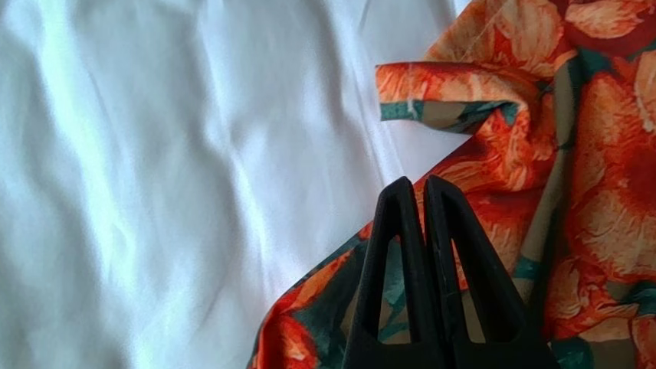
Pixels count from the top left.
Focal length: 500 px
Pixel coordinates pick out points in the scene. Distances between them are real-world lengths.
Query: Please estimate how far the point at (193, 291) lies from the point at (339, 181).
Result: 0.081 metres
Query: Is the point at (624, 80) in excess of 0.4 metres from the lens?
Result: no
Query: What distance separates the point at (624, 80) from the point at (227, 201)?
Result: 0.183 metres
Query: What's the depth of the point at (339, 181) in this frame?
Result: 0.233 metres
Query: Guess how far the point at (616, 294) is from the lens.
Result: 0.204 metres
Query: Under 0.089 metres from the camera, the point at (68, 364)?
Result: no
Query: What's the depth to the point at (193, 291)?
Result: 0.223 metres
